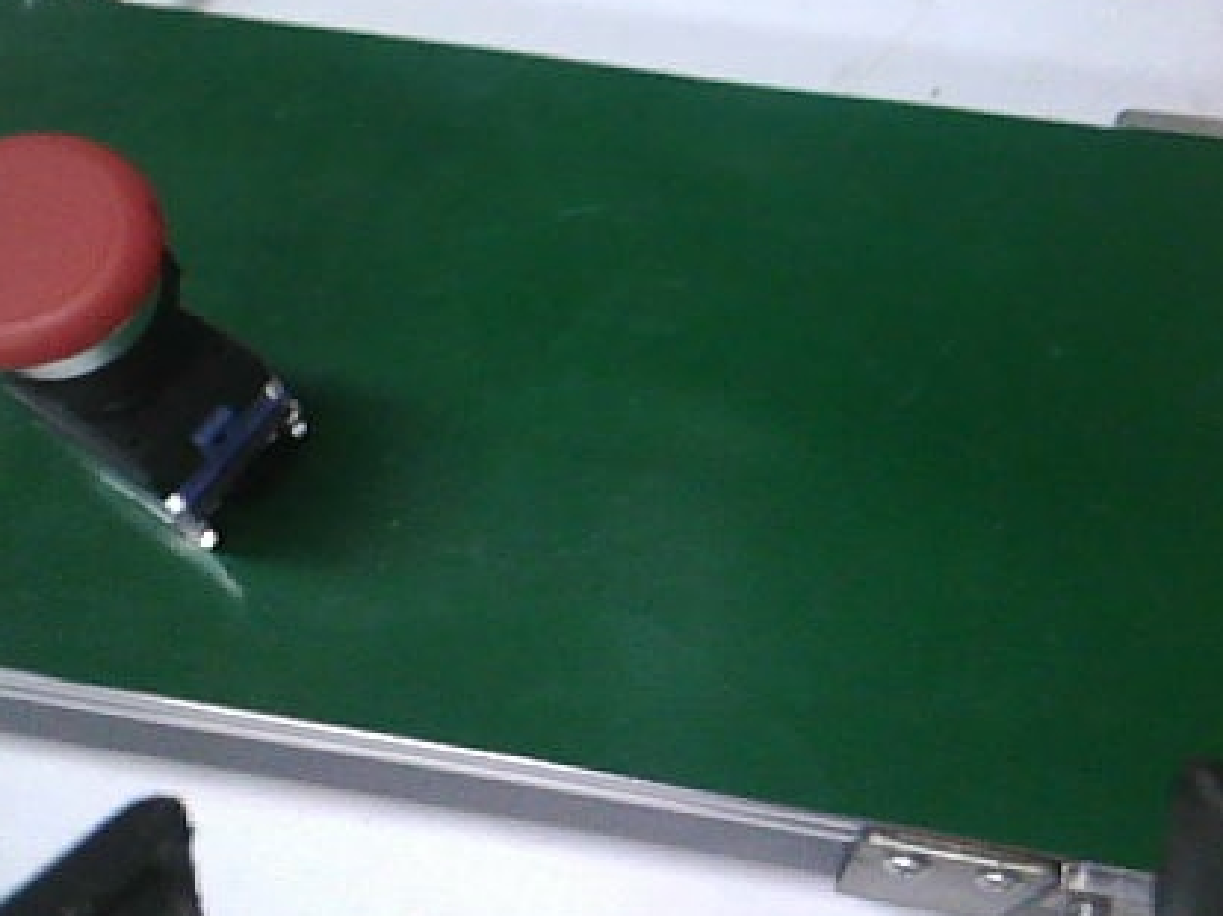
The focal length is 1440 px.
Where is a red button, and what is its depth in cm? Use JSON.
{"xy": [31, 240], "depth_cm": 20.2}
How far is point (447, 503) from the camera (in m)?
0.27
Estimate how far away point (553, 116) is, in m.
0.30
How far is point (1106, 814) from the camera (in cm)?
24.1
